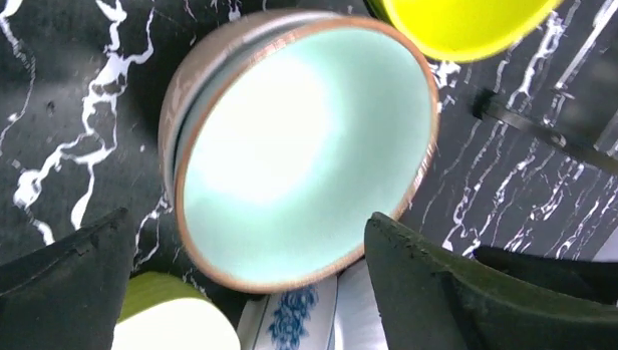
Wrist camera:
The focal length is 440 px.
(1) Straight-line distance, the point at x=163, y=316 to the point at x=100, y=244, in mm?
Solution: Approximately 127 mm.
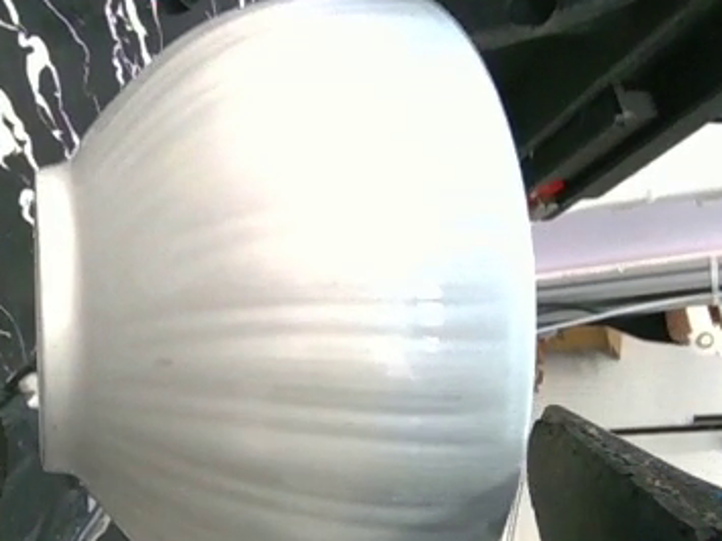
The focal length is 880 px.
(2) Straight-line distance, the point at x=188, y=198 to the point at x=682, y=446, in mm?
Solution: Approximately 3191 mm.
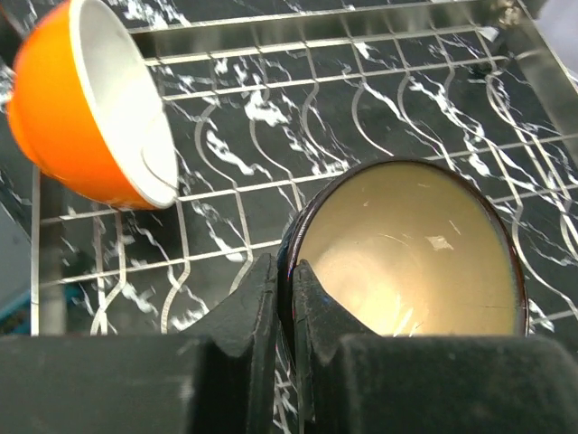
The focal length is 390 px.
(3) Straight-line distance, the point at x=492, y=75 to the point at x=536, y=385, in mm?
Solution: Approximately 420 mm.
